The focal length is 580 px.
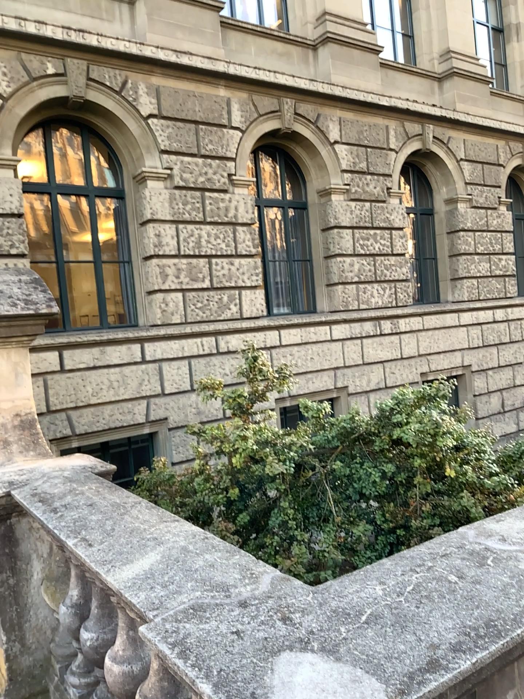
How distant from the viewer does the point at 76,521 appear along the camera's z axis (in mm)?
1929

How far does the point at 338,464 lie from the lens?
3.09 metres

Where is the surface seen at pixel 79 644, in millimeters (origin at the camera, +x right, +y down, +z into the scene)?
(-687, 1144, 2201)

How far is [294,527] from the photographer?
290 cm

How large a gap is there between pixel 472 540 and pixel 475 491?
58.0 inches

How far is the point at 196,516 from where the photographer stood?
306 cm

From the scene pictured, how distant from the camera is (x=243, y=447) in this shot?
265 cm

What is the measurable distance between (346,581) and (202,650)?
0.40 meters

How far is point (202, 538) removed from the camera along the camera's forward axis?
168 centimetres

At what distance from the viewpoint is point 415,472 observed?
287 cm

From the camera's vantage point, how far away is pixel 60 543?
6.67 feet

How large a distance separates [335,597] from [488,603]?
314 millimetres

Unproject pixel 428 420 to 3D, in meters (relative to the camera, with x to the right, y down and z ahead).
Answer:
(0.74, 0.35, 2.58)

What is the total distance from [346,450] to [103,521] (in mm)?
1776

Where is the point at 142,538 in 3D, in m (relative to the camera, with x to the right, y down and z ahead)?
(-0.35, 0.57, 1.71)

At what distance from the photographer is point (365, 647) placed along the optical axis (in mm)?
1065

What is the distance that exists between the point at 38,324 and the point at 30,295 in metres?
0.19

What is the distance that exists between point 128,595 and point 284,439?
4.72 ft
